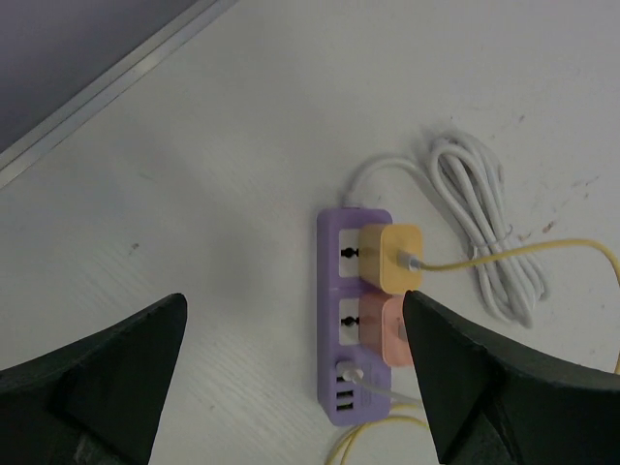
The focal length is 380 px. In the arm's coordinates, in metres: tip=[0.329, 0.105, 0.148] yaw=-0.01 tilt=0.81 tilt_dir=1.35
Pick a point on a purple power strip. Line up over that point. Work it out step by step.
Purple power strip: pixel (350, 404)
Spot straight below the gripper: (262, 259)
Offset right in the picture: about 0.061 m
Offset up in the picture: about -0.106 m
Picture right, in the arm's axes = (cos(yaw), sin(yaw)) = (cos(-0.01), sin(-0.01)) = (1.000, -0.010)
Picture up, in the arm's axes = (-sin(yaw), cos(yaw)) = (0.010, 1.000)
Move = offset right * picture right + offset up * picture up = 0.061 * (1.000, -0.010) + (-0.106) * (0.010, 1.000) = (0.060, -0.107) m
Goal = tip + move = (0.329, 0.105) + (0.060, -0.107) = (0.389, -0.002) m
Length of the move = sqrt(0.060^2 + (-0.107)^2) = 0.123 m
Lined up to begin with (within 0.02 m)? 0.123 >= 0.02, so no
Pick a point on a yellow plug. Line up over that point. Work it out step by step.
Yellow plug: pixel (384, 242)
Spot straight below the gripper: (262, 259)
Offset right in the picture: about 0.067 m
Offset up in the picture: about 0.017 m
Picture right, in the arm's axes = (cos(yaw), sin(yaw)) = (cos(-0.01), sin(-0.01)) = (1.000, -0.010)
Picture up, in the arm's axes = (-sin(yaw), cos(yaw)) = (0.010, 1.000)
Move = offset right * picture right + offset up * picture up = 0.067 * (1.000, -0.010) + 0.017 * (0.010, 1.000) = (0.067, 0.016) m
Goal = tip + move = (0.329, 0.105) + (0.067, 0.016) = (0.396, 0.121) m
Length of the move = sqrt(0.067^2 + 0.016^2) = 0.069 m
Lined up to begin with (within 0.02 m)? 0.069 >= 0.02, so no
